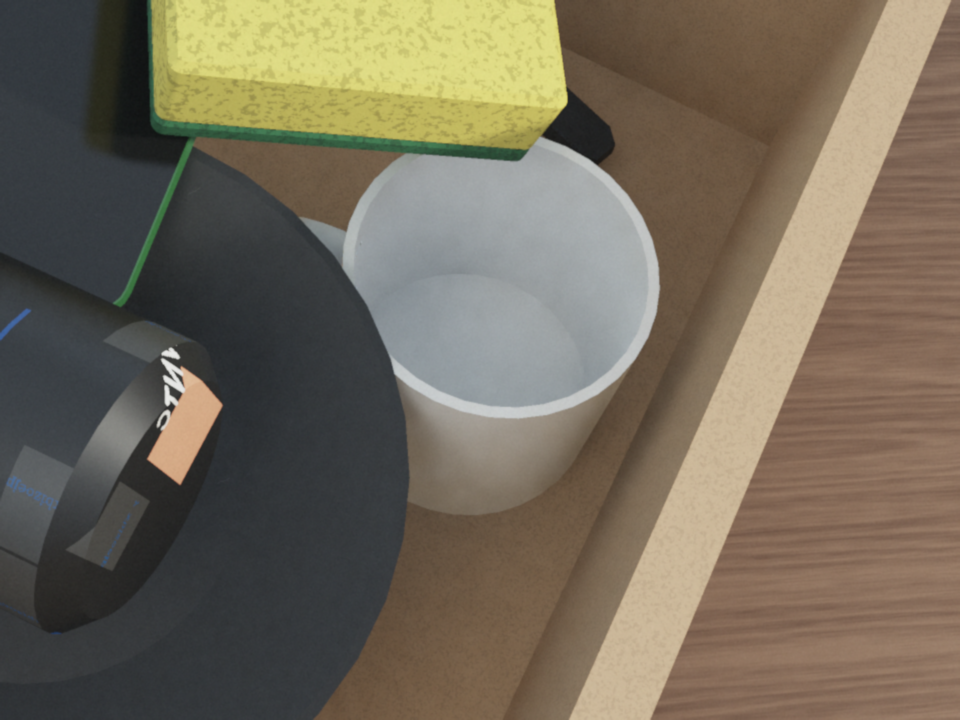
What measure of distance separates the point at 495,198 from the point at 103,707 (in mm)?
187

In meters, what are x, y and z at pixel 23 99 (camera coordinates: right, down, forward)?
(-0.112, -0.064, 0.338)

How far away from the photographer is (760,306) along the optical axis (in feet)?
0.97

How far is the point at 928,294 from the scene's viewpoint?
0.50 m

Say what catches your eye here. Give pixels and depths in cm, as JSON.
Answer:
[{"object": "mug", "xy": [499, 313], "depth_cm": 46.8}]

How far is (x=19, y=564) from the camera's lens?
10.09 inches

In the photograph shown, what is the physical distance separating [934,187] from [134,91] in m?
0.31

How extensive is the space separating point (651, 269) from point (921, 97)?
21.0 centimetres

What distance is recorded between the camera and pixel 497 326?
1.530ft

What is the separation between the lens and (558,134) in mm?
492

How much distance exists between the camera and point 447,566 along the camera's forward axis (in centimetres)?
43.7

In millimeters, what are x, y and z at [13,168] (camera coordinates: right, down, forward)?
(-114, -47, 336)

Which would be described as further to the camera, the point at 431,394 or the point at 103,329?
the point at 431,394

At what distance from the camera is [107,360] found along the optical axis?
263 mm

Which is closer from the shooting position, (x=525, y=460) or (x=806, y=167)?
(x=806, y=167)

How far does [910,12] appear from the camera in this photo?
33.2 centimetres

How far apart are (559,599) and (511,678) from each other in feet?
0.09

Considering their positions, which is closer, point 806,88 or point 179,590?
point 179,590
